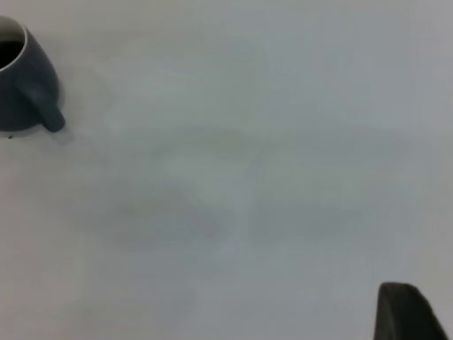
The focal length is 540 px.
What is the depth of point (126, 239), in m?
0.500
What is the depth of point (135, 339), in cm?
45.6
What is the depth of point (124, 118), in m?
0.567
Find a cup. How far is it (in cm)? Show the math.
Location: (4, 84)
Edges: (11, 19), (11, 131)
Size in the image = 131 - 19 = 112 px
Real size ≈ 11.0 cm
Distance from the camera = focal length · real size / size in the image = 540 · 11.0 / 112 = 53.0 cm
